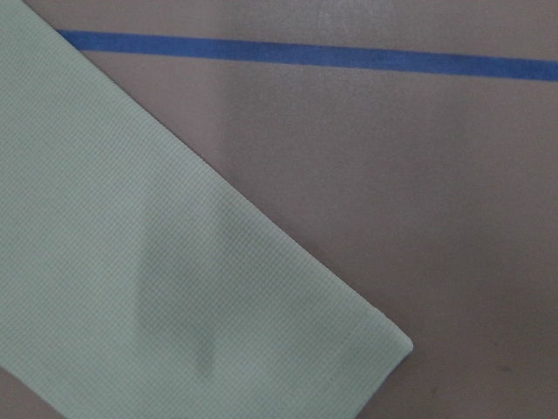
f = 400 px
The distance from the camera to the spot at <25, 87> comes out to 8.0 inches.
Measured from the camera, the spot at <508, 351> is 7.2 inches away.
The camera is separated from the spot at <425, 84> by 7.6 inches.
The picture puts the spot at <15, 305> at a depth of 7.6 inches.
